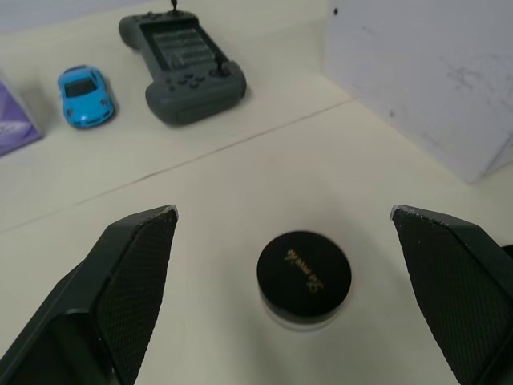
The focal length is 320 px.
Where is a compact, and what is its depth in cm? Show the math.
Location: (304, 275)
Opposite edges: (257, 275), (351, 275)
Apparent size = 351 - 257 = 94 px
Real size ~ 4.9 cm
Distance from the camera = focal length * real size / apparent size = 320 * 4.9 / 94 = 16.7 cm
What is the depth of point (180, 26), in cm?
38.3
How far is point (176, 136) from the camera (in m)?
0.287
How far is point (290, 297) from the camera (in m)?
0.161
